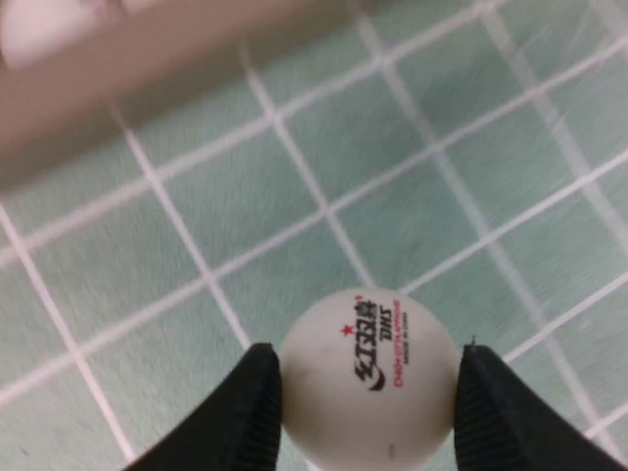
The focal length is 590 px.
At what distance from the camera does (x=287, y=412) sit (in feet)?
0.386

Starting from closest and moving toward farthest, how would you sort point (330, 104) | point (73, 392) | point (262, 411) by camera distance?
1. point (262, 411)
2. point (73, 392)
3. point (330, 104)

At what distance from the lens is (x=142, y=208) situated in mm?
195

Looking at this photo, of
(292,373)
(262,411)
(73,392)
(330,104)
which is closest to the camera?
(262,411)

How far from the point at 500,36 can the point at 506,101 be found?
25mm

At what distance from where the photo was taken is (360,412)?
4.32 inches

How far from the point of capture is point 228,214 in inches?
7.76

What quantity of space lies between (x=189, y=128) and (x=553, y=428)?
0.153 meters

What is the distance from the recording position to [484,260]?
20.2cm

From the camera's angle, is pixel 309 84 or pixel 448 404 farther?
pixel 309 84

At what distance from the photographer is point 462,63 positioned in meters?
0.212

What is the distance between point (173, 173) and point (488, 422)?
0.137 metres

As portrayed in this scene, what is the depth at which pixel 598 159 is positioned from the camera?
21.2 centimetres

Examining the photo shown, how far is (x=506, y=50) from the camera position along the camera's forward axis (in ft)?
0.704

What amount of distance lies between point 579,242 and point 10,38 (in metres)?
0.202

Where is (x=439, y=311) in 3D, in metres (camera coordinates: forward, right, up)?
(0.198, 0.043, -0.026)

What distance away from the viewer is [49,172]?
19.4 centimetres

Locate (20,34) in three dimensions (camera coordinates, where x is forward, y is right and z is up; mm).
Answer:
(197, -93, 64)

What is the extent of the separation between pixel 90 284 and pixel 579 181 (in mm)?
171

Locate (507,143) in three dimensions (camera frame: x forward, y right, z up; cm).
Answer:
(21.0, 7.0, 3.3)

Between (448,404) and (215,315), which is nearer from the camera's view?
(448,404)

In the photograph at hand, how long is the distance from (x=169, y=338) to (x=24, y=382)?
0.043m

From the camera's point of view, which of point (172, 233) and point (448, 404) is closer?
point (448, 404)
